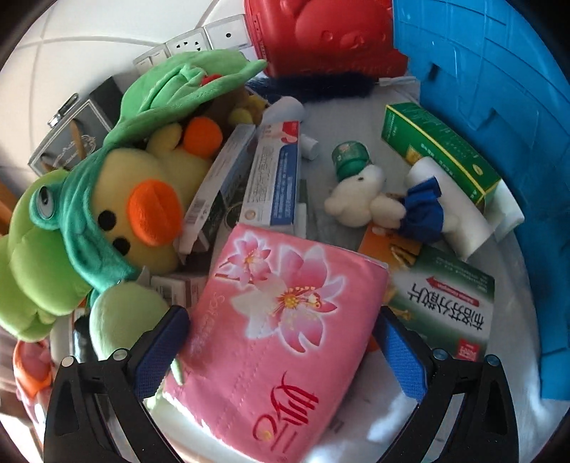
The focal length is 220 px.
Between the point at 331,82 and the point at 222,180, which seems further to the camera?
the point at 331,82

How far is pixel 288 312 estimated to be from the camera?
9.1 centimetres

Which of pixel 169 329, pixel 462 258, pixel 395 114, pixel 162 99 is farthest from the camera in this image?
pixel 395 114

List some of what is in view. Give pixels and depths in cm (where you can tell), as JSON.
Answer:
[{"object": "small white bear", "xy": [374, 205], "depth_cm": 15.3}, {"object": "red toy case", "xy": [328, 32]}, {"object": "pink flowered tissue pack", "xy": [281, 313], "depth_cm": 9.1}, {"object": "green frog hood", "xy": [80, 217]}, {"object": "blue plastic bin", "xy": [499, 106]}]

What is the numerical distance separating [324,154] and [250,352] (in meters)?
0.22

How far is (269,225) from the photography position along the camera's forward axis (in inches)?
5.69

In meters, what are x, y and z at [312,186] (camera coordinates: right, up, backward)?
(0.033, 0.058, -0.219)

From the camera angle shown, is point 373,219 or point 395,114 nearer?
point 373,219

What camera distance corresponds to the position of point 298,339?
0.09 metres

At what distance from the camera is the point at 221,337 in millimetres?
93

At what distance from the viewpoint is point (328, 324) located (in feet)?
0.28

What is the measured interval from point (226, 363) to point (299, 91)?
0.38 metres

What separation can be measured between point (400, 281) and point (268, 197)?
4.57 inches

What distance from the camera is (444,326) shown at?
119 millimetres

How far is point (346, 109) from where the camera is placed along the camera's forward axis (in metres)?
0.28

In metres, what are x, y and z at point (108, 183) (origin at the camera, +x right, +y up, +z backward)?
(-0.108, 0.037, -0.103)

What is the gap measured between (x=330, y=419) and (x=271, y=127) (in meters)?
0.24

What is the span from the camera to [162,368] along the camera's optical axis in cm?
7.3
